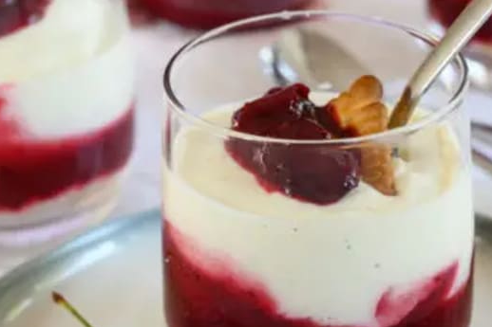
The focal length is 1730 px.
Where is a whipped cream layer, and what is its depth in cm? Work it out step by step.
Position in the image: (324, 236)
Edges: (164, 213), (472, 239)
Apparent span = √((472 − 164)² + (239 − 213)²) = 309 px
True span ≈ 7.0 cm
Depth = focal length × true span / apparent span = 1730 × 7.0 / 309 = 39.2 cm
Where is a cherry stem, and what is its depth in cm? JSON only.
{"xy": [82, 320], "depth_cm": 45.7}
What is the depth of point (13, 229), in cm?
51.7
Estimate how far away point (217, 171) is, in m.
0.404
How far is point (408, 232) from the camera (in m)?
0.392
